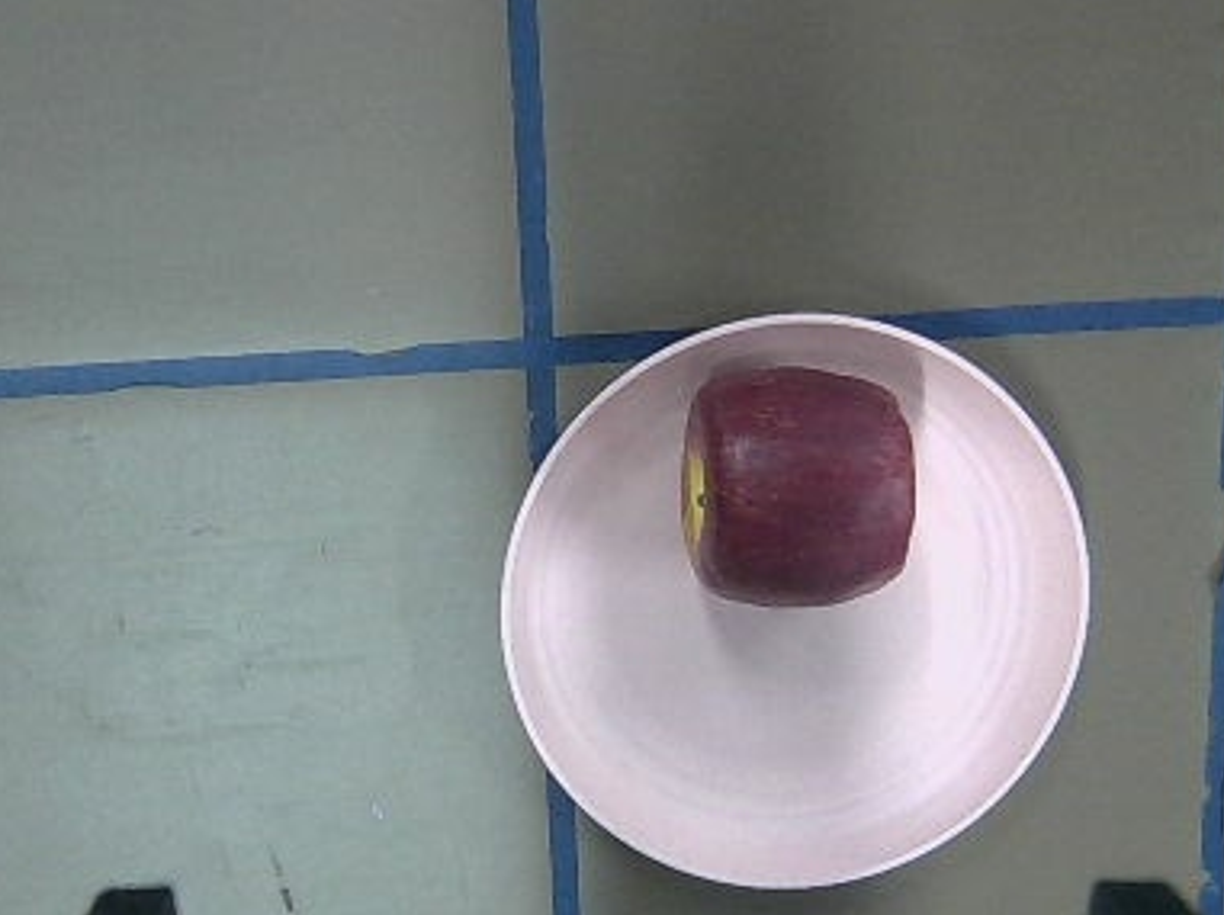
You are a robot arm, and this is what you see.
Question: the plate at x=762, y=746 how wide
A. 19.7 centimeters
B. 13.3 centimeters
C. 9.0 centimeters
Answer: A

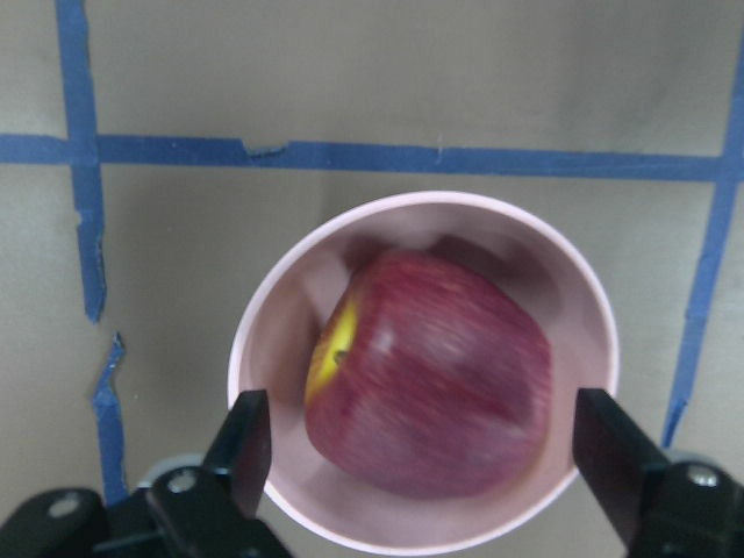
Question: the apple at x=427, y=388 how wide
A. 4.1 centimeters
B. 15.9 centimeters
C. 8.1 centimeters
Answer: C

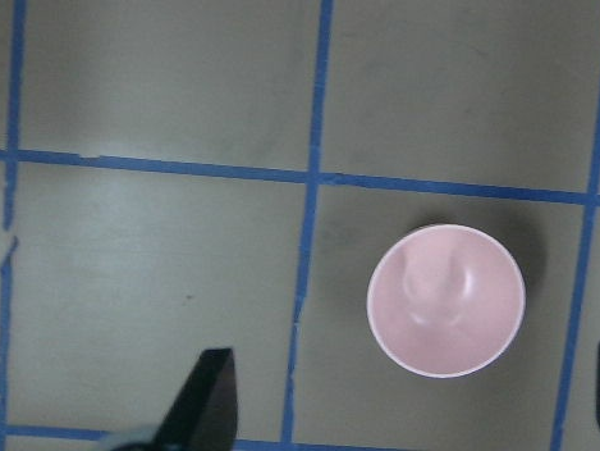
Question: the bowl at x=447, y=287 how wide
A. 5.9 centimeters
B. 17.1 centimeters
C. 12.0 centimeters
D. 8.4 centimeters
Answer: C

